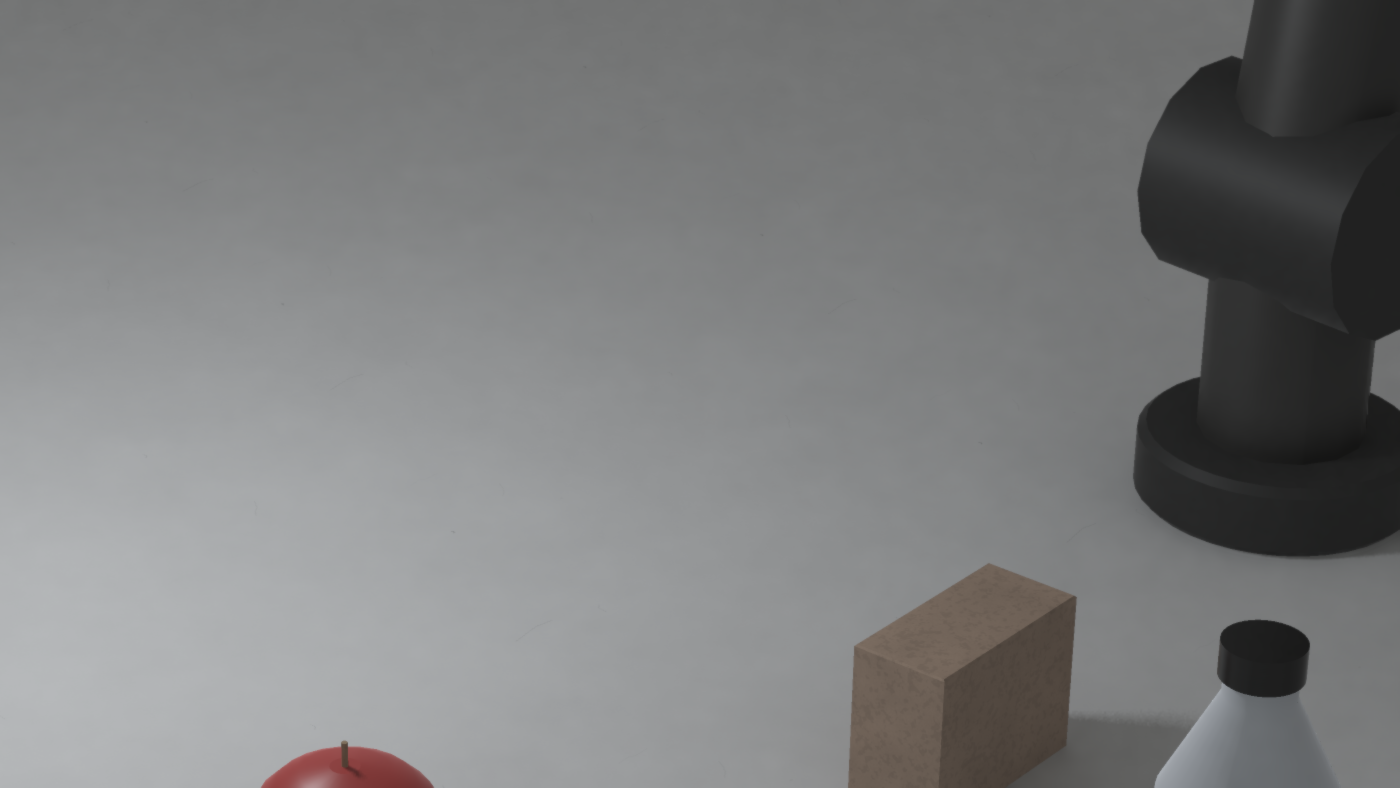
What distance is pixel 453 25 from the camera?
93.84 inches

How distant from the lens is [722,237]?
209.7 centimetres

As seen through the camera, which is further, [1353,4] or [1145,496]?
[1145,496]

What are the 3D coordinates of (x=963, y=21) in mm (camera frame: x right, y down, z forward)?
(163, -231, 2409)

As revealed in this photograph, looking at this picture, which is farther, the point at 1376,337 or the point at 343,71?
the point at 343,71

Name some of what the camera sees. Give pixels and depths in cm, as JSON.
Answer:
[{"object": "box", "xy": [964, 686], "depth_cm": 153.8}]

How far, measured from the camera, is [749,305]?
201.7 centimetres

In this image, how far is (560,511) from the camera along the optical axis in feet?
5.917

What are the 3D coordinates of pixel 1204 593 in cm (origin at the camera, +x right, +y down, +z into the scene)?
(22.6, 8.9, 174.5)

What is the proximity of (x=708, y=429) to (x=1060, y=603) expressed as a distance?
1.117 feet

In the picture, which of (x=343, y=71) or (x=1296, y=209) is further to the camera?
(x=343, y=71)

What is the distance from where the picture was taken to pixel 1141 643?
170.2 cm

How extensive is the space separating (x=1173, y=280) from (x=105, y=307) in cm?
55.9

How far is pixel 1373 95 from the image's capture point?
1.718m

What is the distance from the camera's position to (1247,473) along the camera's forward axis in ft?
5.826

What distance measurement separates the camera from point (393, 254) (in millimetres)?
2067

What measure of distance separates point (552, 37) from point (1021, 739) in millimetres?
886

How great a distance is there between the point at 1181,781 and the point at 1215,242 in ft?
1.590
